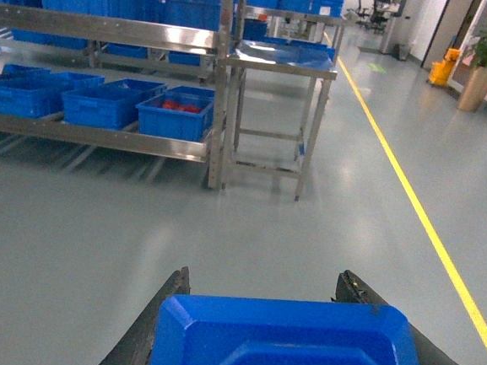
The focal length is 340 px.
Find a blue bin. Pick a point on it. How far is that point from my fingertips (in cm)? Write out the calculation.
Where the fingertips would meet: pixel (263, 287), depth ≈ 10.0 cm
Blue bin: pixel (224, 350), depth ≈ 6.0 cm
Forward = object depth - fingertip depth = 6.0 - 10.0 = -4.0 cm
Right of the fingertips ≈ -1.0 cm
Down from the fingertips ≈ 0.2 cm
Total distance = sqrt(forward^2 + right^2 + down^2) = sqrt((-4.0)^2 + (-1.0)^2 + 0.2^2) = 4.1 cm
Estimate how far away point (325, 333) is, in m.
0.06
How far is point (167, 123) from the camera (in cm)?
181.5
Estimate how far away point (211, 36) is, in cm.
151.0
